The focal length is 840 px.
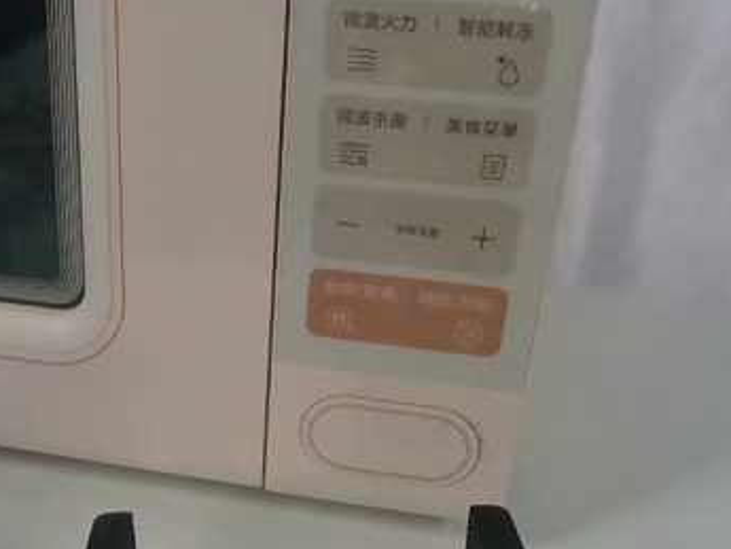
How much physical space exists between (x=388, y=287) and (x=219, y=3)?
0.309 feet

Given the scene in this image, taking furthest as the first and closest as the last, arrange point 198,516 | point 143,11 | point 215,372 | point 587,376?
1. point 587,376
2. point 198,516
3. point 215,372
4. point 143,11

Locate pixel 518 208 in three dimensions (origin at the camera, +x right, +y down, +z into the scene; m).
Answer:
(0.042, -0.018, 0.237)

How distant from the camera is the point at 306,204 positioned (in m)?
0.242

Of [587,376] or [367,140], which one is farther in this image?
[587,376]

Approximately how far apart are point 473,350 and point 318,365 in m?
0.047

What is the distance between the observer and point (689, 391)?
41.0 cm

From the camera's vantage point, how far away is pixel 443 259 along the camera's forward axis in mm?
245

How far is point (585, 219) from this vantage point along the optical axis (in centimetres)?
59.2

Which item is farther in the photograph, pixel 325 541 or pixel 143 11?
pixel 325 541

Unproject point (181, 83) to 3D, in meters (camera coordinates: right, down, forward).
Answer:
(-0.052, -0.054, 0.232)

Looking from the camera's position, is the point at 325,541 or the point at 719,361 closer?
the point at 325,541

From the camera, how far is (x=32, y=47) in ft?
0.775

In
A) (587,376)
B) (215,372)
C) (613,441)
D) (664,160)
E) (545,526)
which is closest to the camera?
(215,372)

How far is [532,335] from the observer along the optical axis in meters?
0.252

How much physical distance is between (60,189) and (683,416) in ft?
0.940

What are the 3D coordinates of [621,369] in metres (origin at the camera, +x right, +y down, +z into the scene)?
(0.122, 0.046, 0.422)

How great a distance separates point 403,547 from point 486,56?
166mm

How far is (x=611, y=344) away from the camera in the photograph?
446 mm

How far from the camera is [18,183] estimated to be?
25.4 centimetres

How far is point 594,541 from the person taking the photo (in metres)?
0.307

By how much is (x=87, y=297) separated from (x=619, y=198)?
1.360ft

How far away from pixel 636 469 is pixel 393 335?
0.148m
